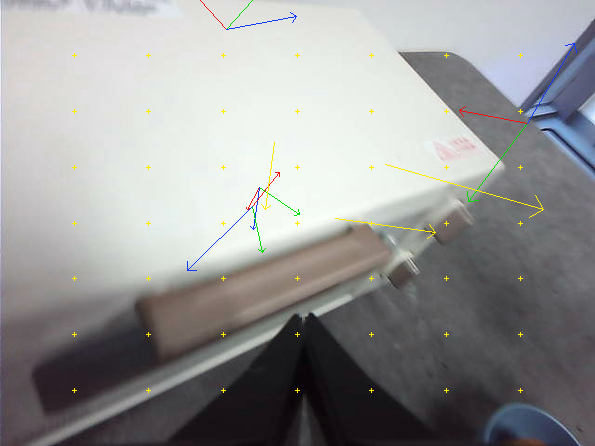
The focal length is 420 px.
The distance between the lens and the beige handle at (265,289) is 7.7 inches.
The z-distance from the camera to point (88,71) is 8.9 inches.
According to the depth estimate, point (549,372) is 19.5 inches from the camera.
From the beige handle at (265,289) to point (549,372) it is 17.7 inches.
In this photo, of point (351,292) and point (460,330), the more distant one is point (460,330).
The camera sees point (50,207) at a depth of 6.7 inches.
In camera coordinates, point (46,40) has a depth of 9.0 inches.
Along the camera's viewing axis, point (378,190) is 9.8 inches out.
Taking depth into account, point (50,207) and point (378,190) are 6.5 inches apart.
